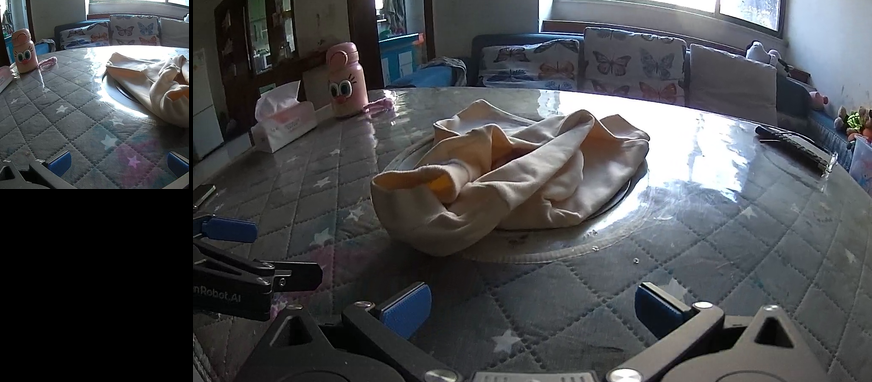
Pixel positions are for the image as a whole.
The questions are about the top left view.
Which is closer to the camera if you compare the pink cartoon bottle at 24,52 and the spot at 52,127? The spot at 52,127.
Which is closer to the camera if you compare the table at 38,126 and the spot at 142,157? The spot at 142,157.
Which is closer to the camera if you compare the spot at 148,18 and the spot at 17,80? The spot at 17,80.
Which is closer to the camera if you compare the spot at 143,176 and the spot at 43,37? The spot at 143,176.
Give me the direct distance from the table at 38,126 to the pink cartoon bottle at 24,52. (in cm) 31.5 centimetres.
